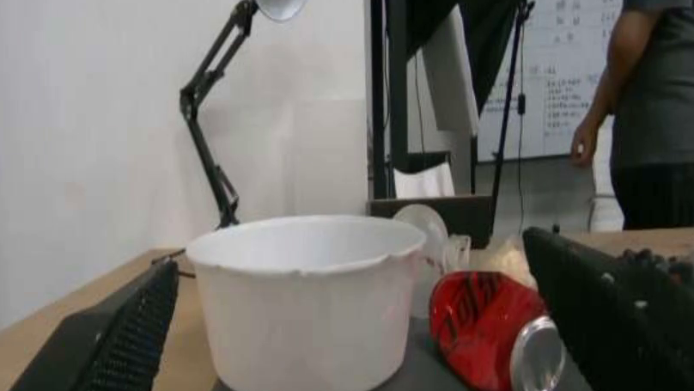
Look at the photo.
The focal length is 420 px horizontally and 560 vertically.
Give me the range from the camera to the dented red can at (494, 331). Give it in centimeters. Maybe 34.5 centimeters.
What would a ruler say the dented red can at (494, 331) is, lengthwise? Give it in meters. Around 0.121 meters long.
